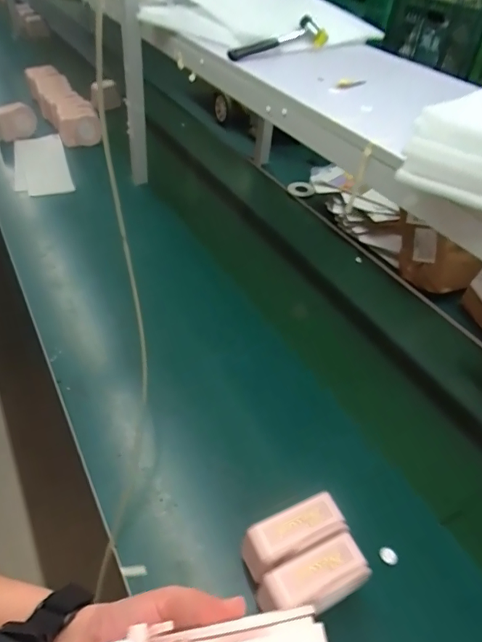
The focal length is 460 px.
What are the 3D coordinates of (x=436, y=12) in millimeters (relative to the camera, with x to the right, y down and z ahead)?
(678, -1075, 1604)

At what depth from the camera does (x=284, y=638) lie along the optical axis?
22.9cm

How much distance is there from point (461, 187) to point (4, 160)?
1.282 metres

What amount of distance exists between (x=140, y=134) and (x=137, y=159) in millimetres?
67

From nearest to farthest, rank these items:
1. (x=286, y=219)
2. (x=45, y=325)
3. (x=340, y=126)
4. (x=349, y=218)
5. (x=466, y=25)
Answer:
(x=340, y=126), (x=45, y=325), (x=349, y=218), (x=286, y=219), (x=466, y=25)

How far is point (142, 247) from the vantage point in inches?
52.33

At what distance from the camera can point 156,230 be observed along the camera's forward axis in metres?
1.378

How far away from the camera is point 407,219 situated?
1089mm

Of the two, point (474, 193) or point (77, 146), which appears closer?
point (474, 193)

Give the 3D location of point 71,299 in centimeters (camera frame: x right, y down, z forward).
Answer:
(-38.0, -4.9, 103.3)

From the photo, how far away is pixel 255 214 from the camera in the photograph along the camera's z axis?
1.448 metres

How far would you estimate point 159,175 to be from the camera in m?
1.494

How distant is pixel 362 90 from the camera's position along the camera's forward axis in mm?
748

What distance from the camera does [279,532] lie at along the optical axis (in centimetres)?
57.7

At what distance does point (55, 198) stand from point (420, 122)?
1127 millimetres

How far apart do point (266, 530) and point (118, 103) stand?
156.7 cm

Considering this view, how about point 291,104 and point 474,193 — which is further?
point 291,104

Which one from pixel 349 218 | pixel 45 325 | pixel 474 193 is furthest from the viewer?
pixel 349 218

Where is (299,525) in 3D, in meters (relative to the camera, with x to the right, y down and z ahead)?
(0.074, 0.258, 0.581)

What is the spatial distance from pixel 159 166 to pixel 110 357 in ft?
2.511

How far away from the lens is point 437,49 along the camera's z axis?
165.5 centimetres

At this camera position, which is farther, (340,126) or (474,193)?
(340,126)

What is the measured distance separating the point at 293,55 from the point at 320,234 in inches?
21.26
